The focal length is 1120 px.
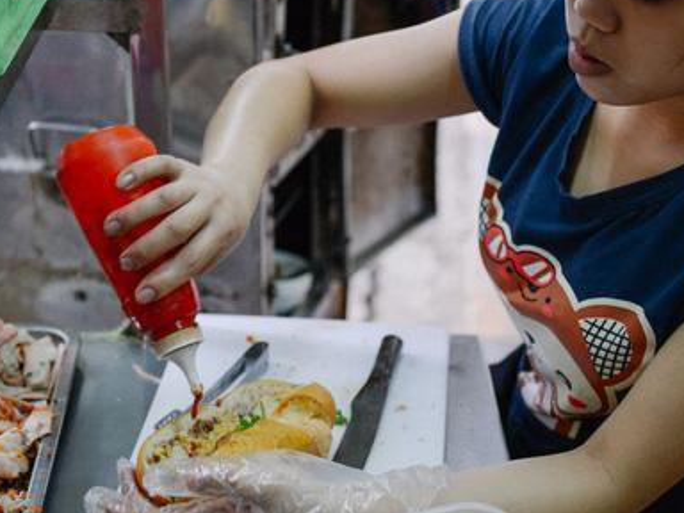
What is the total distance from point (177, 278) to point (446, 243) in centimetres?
416

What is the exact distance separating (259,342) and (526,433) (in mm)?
451

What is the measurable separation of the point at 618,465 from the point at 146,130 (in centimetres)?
86

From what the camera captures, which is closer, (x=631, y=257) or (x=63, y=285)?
(x=631, y=257)

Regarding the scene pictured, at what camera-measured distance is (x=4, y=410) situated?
61.1 inches

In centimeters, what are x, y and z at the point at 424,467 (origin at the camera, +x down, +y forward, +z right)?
(26, 136, 10)

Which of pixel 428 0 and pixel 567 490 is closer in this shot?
pixel 567 490

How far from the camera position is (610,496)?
136 cm

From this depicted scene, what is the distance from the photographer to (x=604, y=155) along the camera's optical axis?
1.59 m

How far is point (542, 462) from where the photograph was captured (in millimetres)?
1385

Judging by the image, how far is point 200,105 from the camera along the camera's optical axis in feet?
8.67

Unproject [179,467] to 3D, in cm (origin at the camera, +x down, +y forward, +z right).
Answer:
(25, 130, -19)

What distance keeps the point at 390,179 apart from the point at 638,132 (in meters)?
2.48

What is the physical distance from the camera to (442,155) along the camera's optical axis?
600cm

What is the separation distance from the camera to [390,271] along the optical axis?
5090 mm

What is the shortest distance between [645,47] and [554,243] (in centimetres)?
36

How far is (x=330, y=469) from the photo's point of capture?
1327 millimetres

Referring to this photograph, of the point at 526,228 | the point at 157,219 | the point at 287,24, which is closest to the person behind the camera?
the point at 157,219

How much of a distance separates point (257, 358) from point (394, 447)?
0.27m

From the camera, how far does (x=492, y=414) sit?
168cm

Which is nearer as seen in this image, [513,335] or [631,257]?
[631,257]

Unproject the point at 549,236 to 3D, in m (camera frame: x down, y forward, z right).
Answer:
(-0.03, 1.56, 0.29)

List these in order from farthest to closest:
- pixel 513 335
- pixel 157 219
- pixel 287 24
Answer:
pixel 513 335 → pixel 287 24 → pixel 157 219
